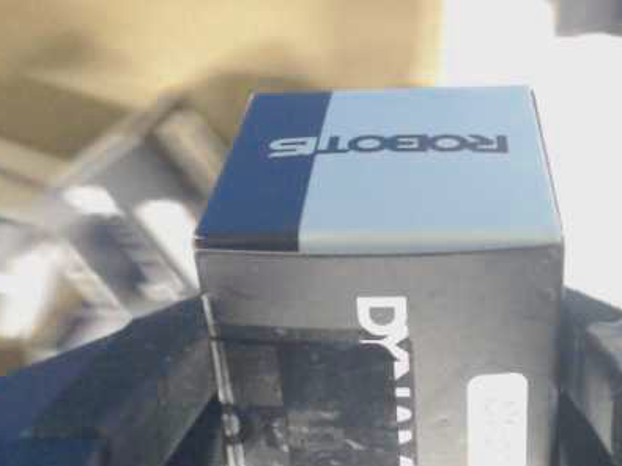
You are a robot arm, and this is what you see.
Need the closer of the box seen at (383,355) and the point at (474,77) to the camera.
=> The box seen at (383,355).
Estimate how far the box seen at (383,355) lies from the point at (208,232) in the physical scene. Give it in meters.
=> 0.026 m
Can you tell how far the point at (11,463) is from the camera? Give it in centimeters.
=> Around 8.5 cm.
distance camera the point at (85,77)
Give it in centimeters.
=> 37.2 cm, roughly.
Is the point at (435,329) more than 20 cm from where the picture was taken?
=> No
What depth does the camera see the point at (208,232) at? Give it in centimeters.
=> 11.9 cm.
